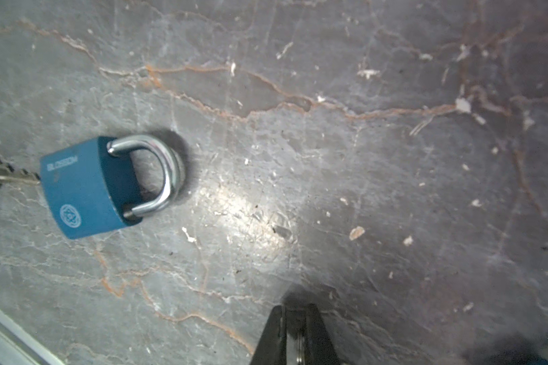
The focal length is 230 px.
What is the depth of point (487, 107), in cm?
7.4
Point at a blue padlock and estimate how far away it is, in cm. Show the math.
Location: (89, 181)
Opposite edges: (47, 202), (180, 160)
Apparent size = sqrt((180 - 47)^2 + (202 - 160)^2) = 139 px
Physical size ≈ 6.0 cm
Depth = focal length * physical size / apparent size = 230 * 6.0 / 139 = 9.9 cm
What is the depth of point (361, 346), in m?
0.095
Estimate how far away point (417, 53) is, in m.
0.076
